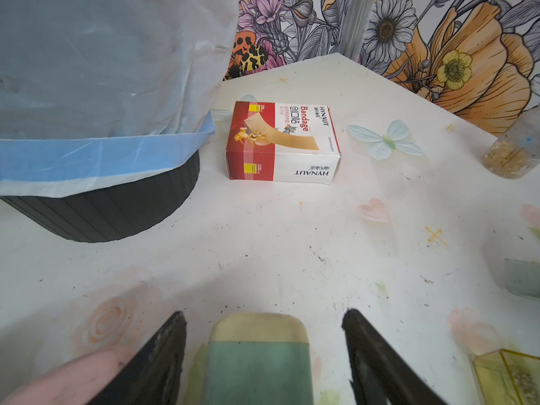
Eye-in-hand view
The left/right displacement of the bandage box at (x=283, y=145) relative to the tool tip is 1.8 cm right.
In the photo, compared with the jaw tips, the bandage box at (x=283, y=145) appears higher.
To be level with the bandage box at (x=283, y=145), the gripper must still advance 20.2 cm.
